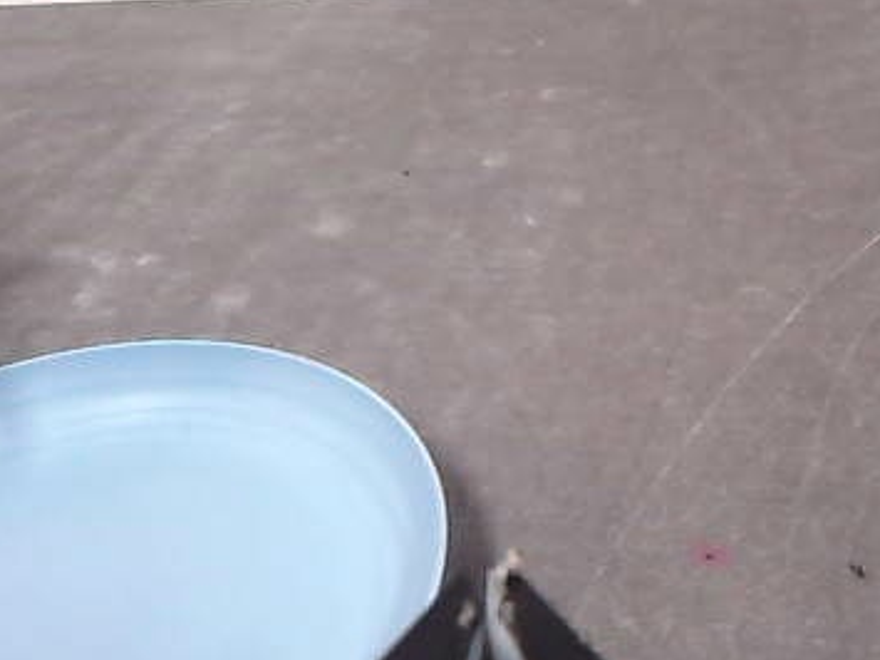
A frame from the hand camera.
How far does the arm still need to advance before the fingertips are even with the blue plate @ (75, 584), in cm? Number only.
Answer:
14.9
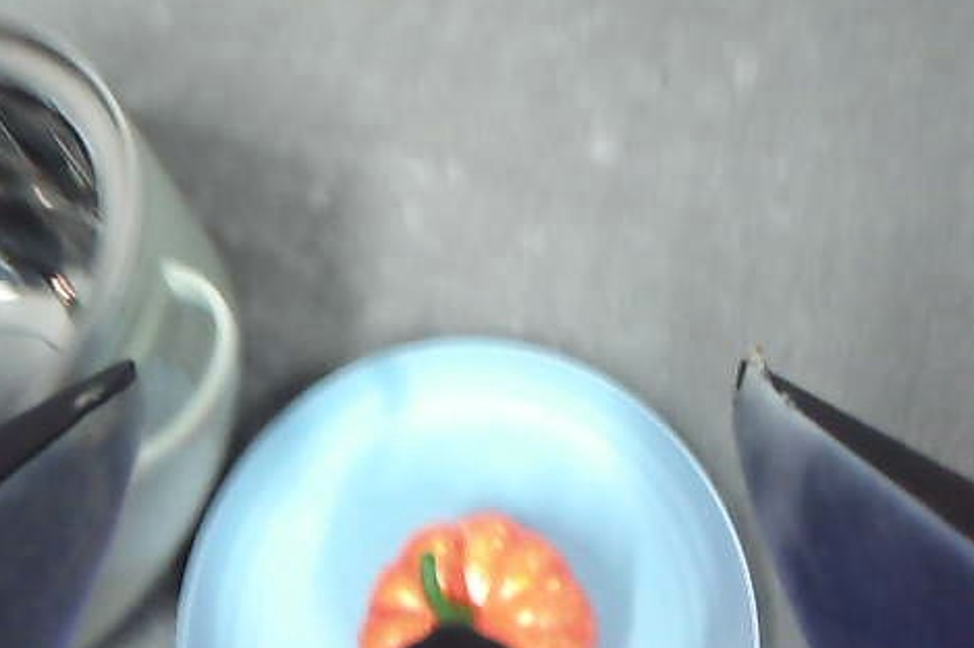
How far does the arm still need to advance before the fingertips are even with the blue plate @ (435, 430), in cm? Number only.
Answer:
20.9
